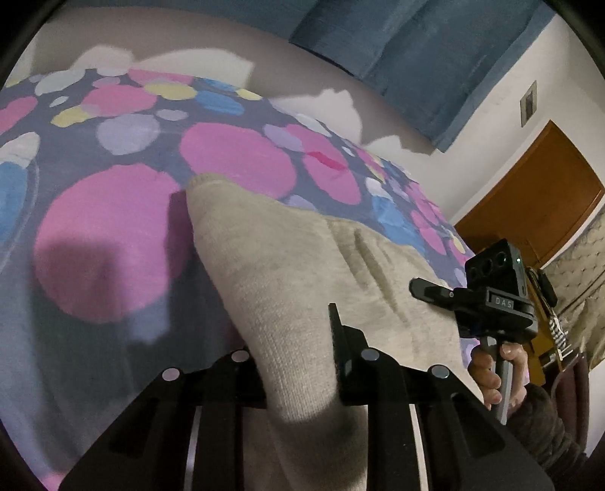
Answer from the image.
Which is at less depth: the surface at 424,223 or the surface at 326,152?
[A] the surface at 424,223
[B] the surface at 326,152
[B] the surface at 326,152
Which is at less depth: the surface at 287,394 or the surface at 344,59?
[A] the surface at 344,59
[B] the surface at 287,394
[B] the surface at 287,394
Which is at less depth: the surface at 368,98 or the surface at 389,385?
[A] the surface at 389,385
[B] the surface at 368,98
[A] the surface at 389,385
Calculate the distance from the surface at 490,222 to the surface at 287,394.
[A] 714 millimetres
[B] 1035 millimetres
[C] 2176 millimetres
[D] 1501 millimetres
[C] 2176 millimetres
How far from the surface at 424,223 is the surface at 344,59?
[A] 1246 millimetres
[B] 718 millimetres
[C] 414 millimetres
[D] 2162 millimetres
[C] 414 millimetres
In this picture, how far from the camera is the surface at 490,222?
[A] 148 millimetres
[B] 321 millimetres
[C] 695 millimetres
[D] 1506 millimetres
[D] 1506 millimetres
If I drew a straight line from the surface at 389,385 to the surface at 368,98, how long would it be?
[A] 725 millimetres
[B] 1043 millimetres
[A] 725 millimetres
